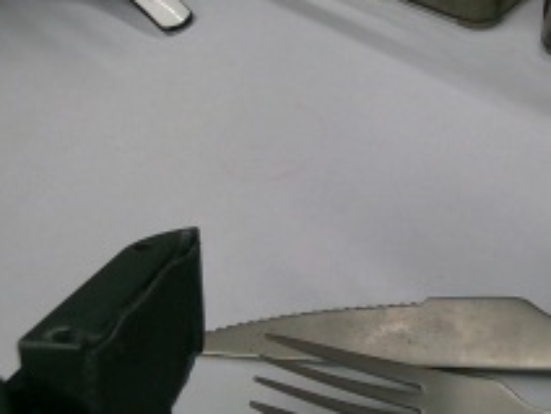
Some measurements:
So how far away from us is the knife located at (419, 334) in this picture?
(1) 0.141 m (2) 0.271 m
1
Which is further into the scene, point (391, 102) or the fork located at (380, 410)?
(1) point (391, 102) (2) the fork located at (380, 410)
1
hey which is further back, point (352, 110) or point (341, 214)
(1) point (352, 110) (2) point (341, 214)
1
